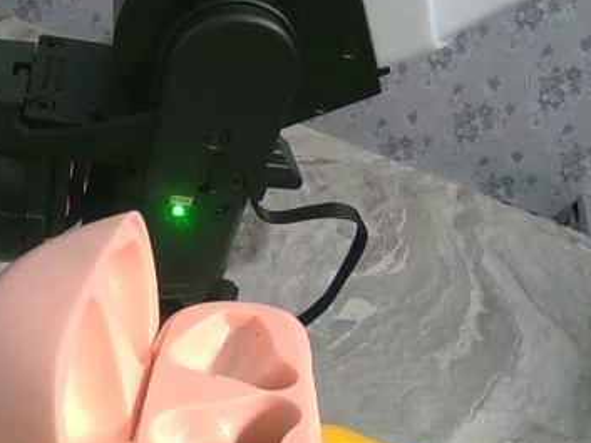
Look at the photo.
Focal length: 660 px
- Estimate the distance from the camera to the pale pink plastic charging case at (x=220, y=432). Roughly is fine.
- Approximately 3 in
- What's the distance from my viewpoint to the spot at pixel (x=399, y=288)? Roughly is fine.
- Approximately 21 in
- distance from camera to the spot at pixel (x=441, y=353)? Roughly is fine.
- Approximately 19 in
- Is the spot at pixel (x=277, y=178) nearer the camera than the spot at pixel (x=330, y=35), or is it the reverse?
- The spot at pixel (x=330, y=35)
